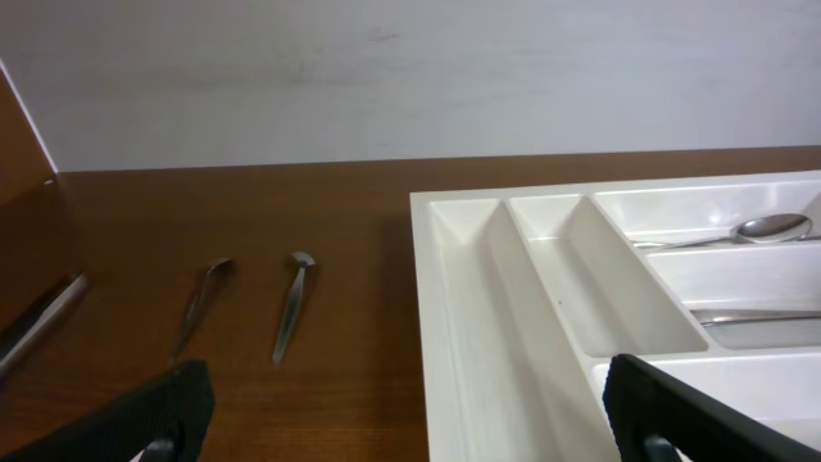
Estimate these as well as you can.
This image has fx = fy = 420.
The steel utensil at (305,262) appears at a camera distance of 411 mm.
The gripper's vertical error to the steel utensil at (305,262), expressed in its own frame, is 135 mm down.
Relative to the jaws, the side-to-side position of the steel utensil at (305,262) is 105 mm left.
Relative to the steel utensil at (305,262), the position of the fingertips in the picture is lower.
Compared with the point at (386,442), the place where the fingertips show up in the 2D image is higher.
